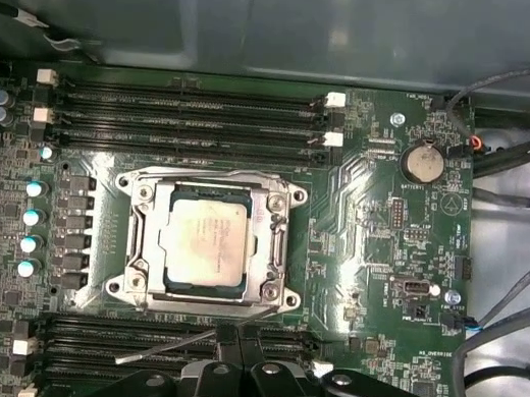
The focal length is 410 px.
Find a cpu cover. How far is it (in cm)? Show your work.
Pixel: (212, 184)
Edges: (129, 236), (286, 247)
Size in the image = √((286 - 129)² + (247 - 236)²) = 157 px
True size ≈ 8.2 cm
Distance from the camera = focal length × true size / size in the image = 410 × 8.2 / 157 = 21.4 cm
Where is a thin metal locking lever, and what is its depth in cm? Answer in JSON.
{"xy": [164, 347], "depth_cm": 20.9}
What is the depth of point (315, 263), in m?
0.216
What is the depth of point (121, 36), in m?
0.194
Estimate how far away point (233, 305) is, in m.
0.213
